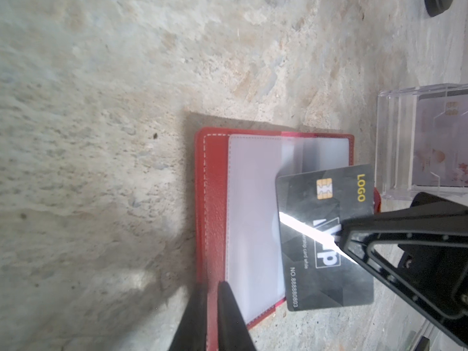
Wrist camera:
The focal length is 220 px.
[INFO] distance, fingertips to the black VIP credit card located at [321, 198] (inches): 3.2
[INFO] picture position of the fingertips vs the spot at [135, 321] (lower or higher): higher
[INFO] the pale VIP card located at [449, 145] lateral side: right
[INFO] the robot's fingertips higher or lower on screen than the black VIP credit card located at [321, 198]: lower
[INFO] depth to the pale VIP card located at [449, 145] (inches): 8.6
